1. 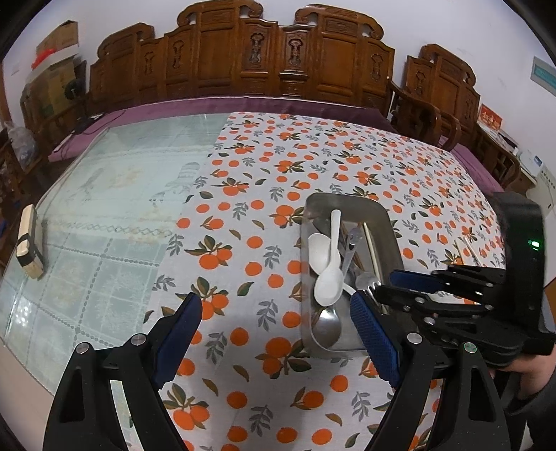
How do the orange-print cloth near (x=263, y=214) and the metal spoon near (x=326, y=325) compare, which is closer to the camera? metal spoon
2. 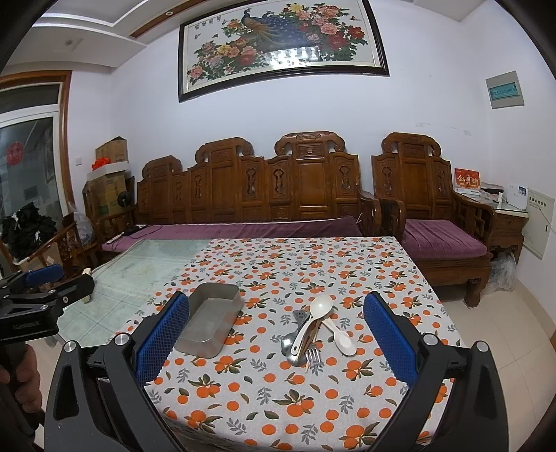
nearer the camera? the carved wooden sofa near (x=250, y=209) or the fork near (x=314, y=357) fork
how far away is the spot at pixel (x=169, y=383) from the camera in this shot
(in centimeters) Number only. 30
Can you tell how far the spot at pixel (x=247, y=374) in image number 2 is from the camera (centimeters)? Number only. 34
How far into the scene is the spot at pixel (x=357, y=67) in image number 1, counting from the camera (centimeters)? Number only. 97
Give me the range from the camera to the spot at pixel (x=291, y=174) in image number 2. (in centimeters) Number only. 153
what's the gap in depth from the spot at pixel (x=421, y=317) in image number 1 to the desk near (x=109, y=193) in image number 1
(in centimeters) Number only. 24
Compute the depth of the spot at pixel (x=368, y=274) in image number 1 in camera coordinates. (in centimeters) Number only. 24
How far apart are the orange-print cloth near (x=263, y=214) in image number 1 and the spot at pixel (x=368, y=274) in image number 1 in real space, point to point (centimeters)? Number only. 18
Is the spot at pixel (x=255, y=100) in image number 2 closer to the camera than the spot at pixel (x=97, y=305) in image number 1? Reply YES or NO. NO
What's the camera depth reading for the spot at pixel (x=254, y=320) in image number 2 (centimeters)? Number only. 48
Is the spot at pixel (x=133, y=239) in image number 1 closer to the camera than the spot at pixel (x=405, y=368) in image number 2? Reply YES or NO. NO
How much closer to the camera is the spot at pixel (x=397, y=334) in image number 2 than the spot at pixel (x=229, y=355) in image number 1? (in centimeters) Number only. 13
